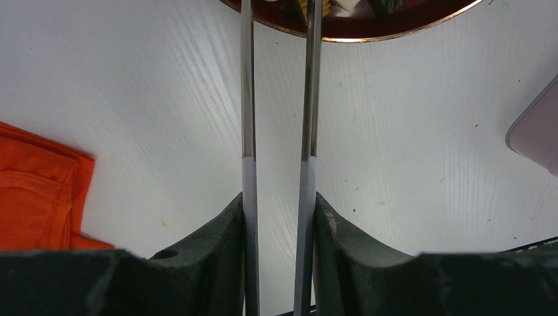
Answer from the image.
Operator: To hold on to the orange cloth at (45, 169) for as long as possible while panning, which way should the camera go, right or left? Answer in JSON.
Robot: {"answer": "left"}
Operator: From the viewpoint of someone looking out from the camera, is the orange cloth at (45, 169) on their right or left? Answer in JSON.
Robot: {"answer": "left"}
